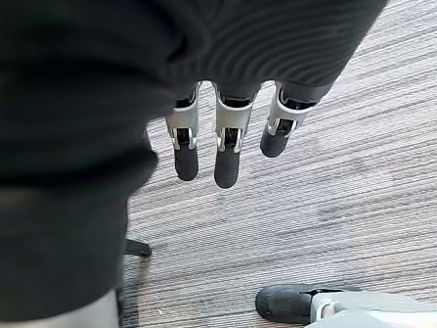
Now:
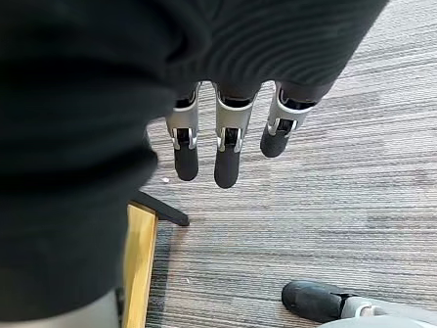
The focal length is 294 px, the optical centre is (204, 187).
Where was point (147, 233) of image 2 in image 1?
hidden
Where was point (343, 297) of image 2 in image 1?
[312, 294]
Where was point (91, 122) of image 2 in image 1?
on the gripper
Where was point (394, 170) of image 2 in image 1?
[333, 163]
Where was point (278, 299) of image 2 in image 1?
[253, 309]
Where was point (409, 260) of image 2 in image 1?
[364, 245]
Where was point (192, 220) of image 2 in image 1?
[154, 248]
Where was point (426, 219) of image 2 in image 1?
[371, 203]
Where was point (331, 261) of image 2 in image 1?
[295, 261]
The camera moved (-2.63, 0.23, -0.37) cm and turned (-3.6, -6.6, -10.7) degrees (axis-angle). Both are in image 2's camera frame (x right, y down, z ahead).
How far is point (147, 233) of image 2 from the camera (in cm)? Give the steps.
In image 1: hidden, so can't triangulate
Estimated depth ≈ 57.3 cm
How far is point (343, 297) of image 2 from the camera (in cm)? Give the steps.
In image 1: (312, 294)
Lens distortion: small
With the camera's turn undone = (312, 294) rotated by (3.6, 6.6, 10.7) degrees = (328, 300)
Shift in x = 328 - 343 = -15 px
Pixels from centre = 328 - 204 = 124 px
Depth = (focal length · move right - pixels from centre · move ahead) / shift = (294 · (-2.63) - 124 · (-0.37)) / (-15) = (-773.22 - (-45.88)) / (-15) = -727.34 / (-15) = 48.5 cm
